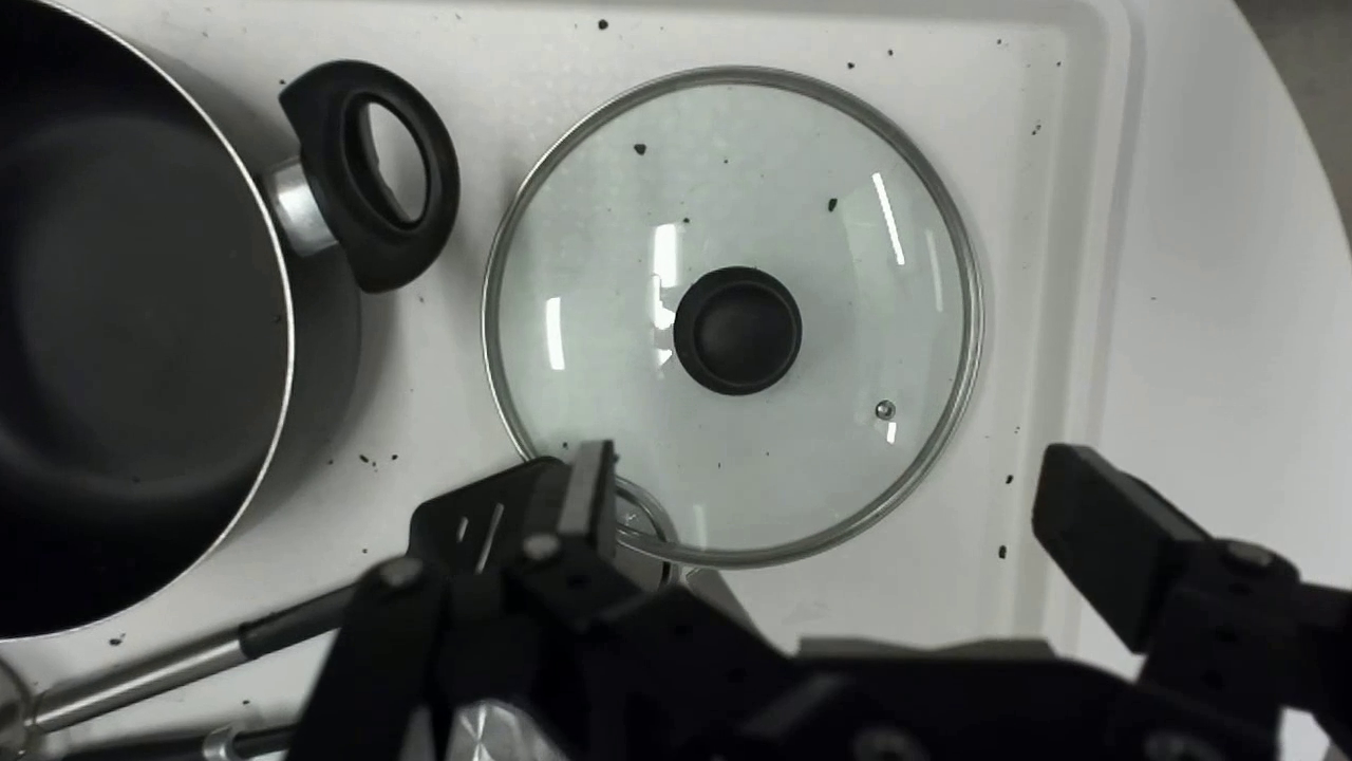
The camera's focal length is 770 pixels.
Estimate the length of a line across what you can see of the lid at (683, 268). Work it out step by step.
Actual span ≈ 24.8 cm
Edges: (548, 153), (923, 473)
Span in pixels = √((923 - 548)² + (473 - 153)²) = 493 px
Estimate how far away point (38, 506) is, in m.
0.388
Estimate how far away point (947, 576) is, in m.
0.415
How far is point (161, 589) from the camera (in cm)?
31.9
